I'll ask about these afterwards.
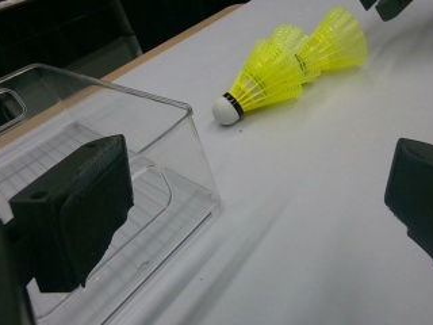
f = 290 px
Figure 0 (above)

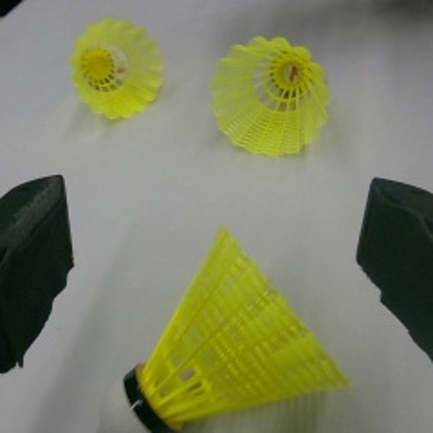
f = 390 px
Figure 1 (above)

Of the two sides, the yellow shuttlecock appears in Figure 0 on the right.
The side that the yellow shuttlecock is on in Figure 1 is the left.
